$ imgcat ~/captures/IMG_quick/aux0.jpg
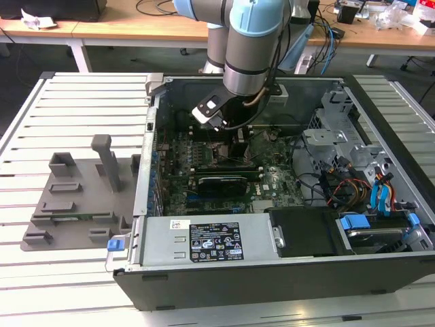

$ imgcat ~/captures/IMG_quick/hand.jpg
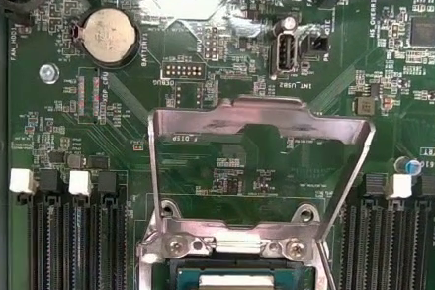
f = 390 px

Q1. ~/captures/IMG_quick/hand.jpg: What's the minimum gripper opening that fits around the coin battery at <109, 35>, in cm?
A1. roughly 2.5 cm

